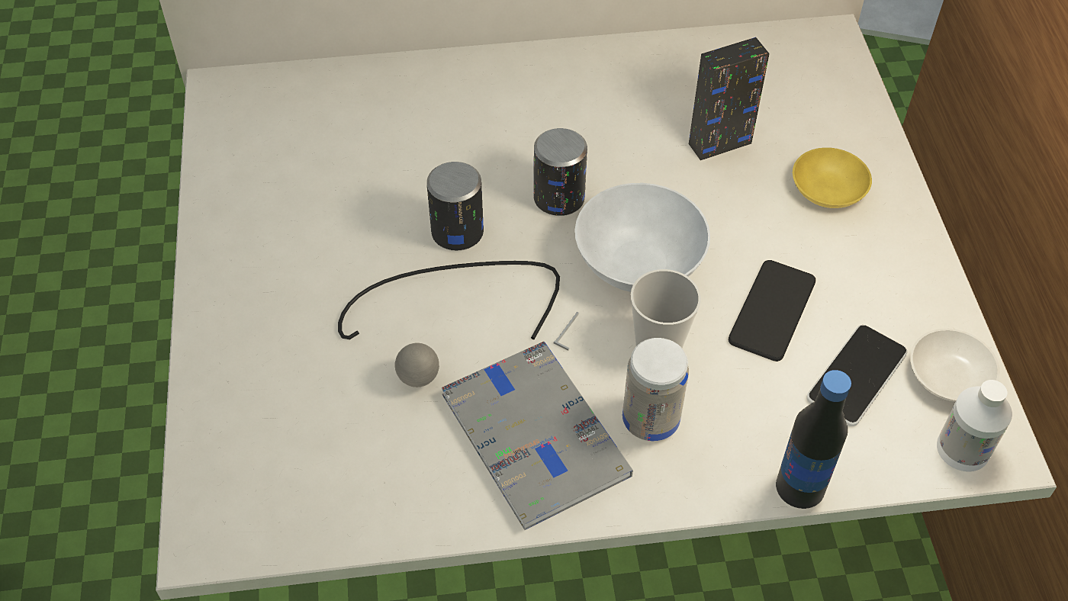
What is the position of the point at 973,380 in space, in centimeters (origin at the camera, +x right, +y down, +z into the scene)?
(56.8, 10.4, 163.0)

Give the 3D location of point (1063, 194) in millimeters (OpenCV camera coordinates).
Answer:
(745, -150, 1774)

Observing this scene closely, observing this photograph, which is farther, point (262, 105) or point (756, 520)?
point (262, 105)

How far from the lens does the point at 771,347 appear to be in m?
1.66

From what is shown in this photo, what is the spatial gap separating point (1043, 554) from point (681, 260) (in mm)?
760

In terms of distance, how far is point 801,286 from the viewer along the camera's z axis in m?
1.72

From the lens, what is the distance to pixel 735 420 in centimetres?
159.8

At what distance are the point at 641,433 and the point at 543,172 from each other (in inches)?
15.90

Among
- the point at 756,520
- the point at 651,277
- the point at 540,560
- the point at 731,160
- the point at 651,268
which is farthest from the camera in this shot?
the point at 540,560

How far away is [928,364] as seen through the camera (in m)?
1.65

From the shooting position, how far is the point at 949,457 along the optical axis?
1.55 meters

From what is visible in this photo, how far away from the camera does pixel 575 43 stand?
6.659 feet

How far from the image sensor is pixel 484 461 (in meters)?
1.56

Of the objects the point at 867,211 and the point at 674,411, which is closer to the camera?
the point at 674,411

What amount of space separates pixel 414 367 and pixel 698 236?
437 millimetres

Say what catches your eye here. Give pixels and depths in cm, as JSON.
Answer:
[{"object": "can", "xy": [560, 171], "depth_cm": 172.8}, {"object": "phone", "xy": [772, 310], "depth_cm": 169.3}]

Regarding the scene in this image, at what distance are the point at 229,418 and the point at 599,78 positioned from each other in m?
0.80

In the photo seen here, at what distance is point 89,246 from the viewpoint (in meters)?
2.83
